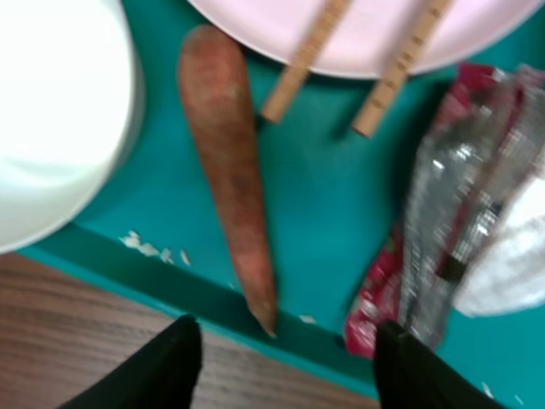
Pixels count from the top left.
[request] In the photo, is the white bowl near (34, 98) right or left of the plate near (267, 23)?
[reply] Left.
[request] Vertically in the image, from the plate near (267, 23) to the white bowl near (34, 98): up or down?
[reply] Down.
